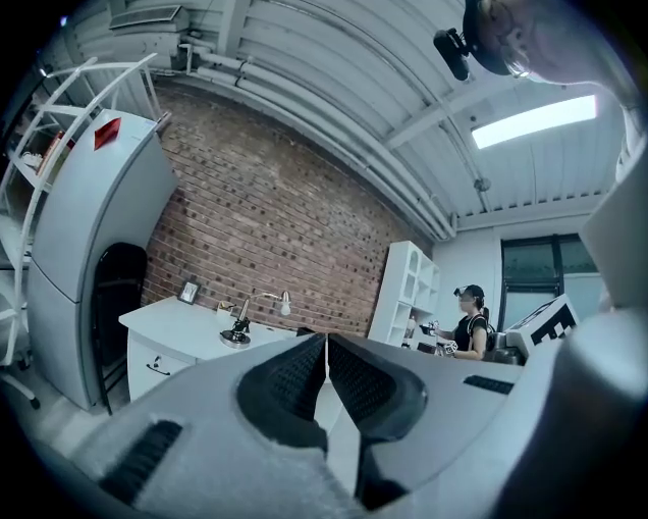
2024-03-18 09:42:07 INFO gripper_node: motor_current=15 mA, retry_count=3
How far away does point [211, 356] sit from the point where this was shot?
about 0.46m
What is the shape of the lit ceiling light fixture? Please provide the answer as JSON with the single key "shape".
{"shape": "rectangular"}
Which one's nearer, the lamp at [239, 329] or point [410, 270]?
the lamp at [239, 329]
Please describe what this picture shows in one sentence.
A wide-angle view from a gripper shows its two black jaws in front of a room with a brick wall, a white desk bearing a lamp, a grey refrigerator-like cabinet, a white shelving unit, and people wearing dark caps.
What is the depth value of point [283, 174]?
about 1.21m
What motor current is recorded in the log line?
15 mA
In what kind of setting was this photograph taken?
It was taken indoors, in a room with a brick wall and a white metal ceiling.
